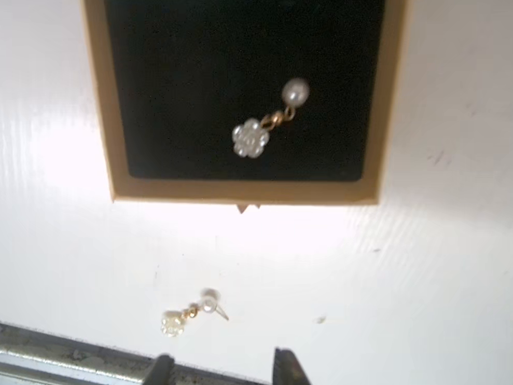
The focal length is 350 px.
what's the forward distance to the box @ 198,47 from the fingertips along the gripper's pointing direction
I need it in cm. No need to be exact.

approx. 6 cm

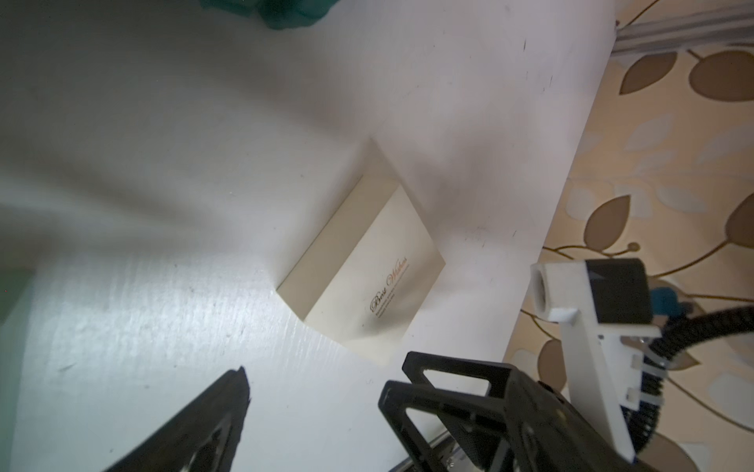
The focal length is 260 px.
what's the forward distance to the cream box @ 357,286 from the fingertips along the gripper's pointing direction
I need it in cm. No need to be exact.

approx. 7 cm

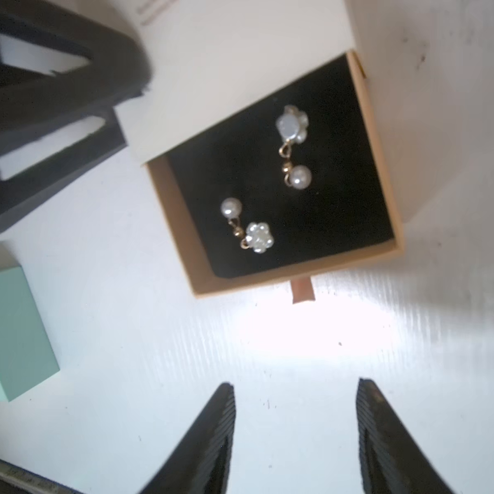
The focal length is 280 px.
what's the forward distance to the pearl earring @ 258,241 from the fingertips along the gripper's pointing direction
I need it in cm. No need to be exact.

approx. 4 cm

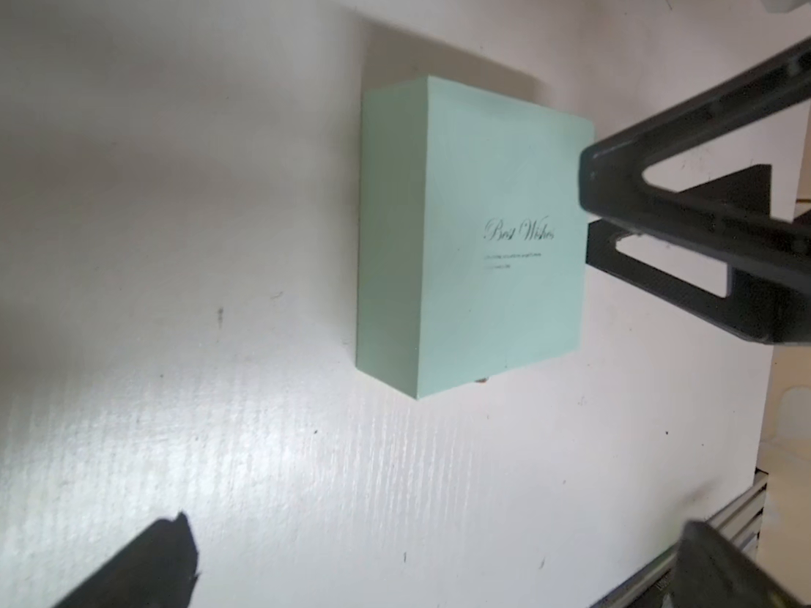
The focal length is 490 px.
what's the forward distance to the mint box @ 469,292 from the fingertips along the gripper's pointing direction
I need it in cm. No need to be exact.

approx. 8 cm

